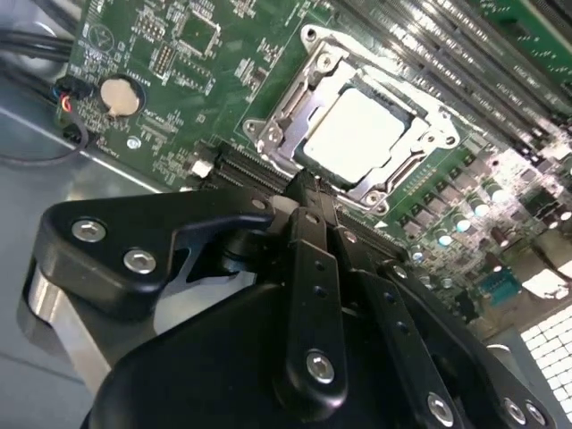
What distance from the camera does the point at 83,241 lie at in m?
0.068

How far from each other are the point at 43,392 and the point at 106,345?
0.073 metres

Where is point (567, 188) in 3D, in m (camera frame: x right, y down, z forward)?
(0.166, -0.015, 0.205)

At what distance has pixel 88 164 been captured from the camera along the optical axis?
19.8 centimetres

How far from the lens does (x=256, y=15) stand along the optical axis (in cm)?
16.4

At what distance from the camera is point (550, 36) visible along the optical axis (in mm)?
135

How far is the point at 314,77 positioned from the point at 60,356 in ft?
0.500

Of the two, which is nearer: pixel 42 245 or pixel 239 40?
pixel 42 245

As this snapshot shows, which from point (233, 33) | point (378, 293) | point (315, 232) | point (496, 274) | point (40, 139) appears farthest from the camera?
point (496, 274)

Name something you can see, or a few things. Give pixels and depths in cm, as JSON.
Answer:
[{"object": "cpu cover", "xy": [285, 107], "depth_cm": 18.2}]

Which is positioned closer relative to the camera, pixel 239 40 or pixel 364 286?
pixel 364 286

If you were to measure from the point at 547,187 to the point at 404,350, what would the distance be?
18.9cm

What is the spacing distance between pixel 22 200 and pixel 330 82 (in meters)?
0.153

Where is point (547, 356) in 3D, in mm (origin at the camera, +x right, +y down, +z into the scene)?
(155, 85, 207)

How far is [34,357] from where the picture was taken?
117 mm

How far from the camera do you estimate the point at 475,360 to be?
89 millimetres

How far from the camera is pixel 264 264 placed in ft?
0.369

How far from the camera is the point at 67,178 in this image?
0.184 meters
